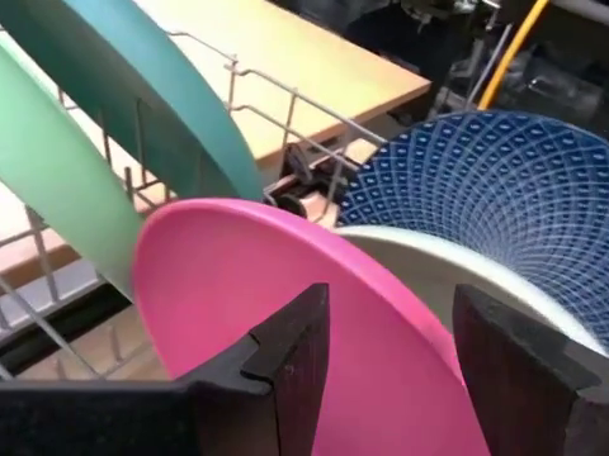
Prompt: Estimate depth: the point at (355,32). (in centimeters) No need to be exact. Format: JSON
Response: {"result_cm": 223}

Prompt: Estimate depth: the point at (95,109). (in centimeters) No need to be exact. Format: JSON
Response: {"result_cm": 38}

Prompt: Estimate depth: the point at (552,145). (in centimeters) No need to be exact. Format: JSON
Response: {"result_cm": 20}

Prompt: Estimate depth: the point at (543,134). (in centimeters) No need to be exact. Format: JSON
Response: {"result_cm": 20}

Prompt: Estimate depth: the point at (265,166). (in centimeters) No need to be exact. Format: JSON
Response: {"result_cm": 56}

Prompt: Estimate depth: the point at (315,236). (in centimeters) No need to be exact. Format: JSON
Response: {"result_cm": 13}

